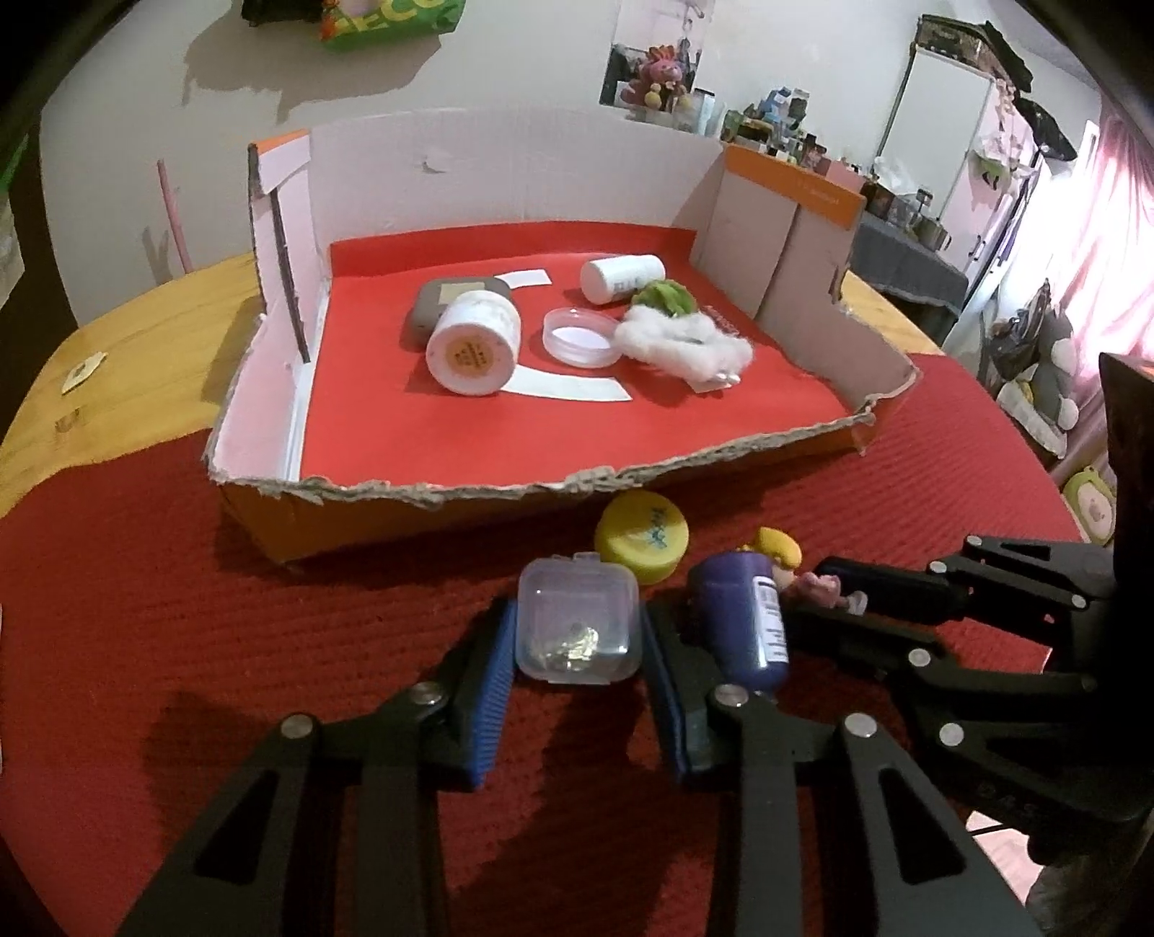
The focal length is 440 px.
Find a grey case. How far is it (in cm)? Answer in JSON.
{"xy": [432, 307], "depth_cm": 18.4}
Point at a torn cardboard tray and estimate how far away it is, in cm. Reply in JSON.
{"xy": [504, 496], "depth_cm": 10.0}
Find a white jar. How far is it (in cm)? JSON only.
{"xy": [473, 346], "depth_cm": 15.6}
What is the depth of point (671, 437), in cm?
17.2
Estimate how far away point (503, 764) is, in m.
0.100
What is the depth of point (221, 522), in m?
0.124
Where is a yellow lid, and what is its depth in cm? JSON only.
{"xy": [641, 535], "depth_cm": 13.6}
